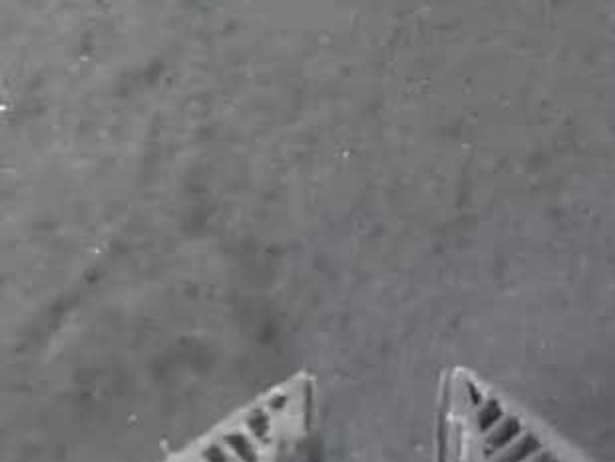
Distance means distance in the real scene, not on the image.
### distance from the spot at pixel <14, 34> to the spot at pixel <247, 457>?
15.6cm

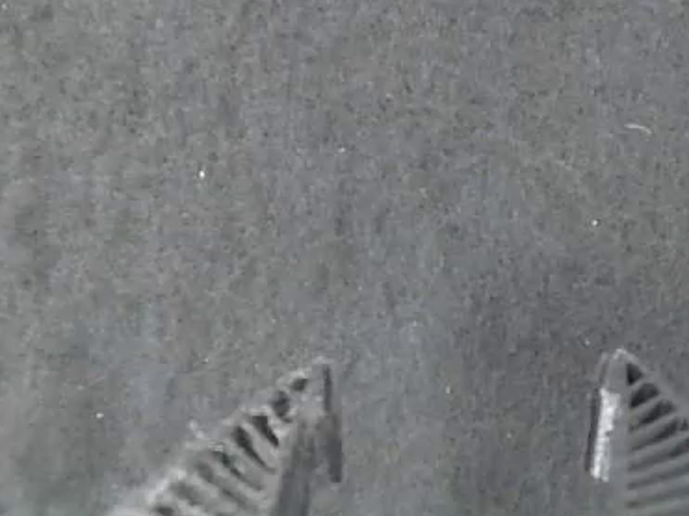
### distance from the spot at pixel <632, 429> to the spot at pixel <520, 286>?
4.6cm

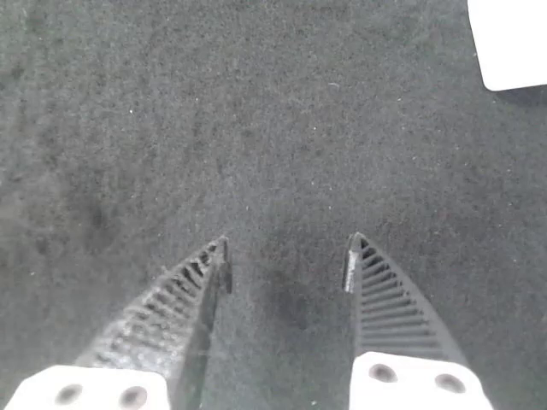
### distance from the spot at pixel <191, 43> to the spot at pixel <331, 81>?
5.9cm

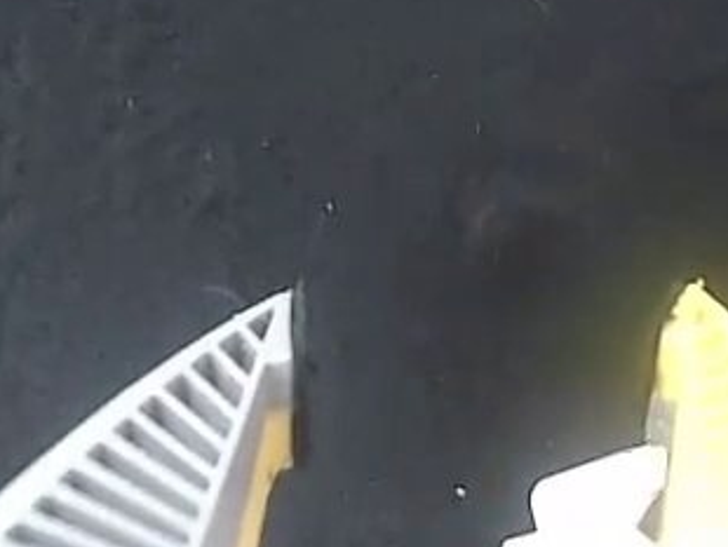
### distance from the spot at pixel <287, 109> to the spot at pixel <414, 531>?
8.2cm

